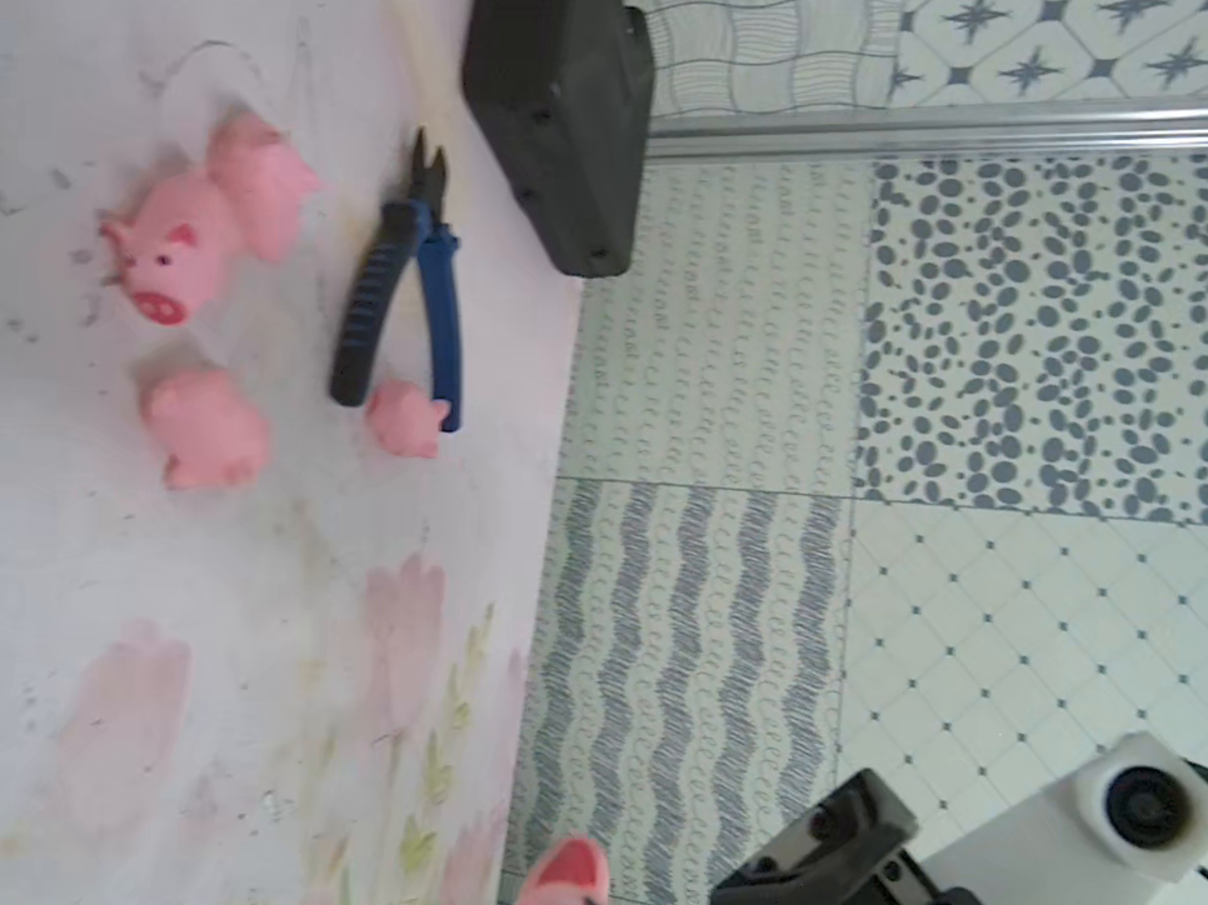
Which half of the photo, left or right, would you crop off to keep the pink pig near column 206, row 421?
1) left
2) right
2)

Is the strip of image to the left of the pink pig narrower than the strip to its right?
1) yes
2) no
1)

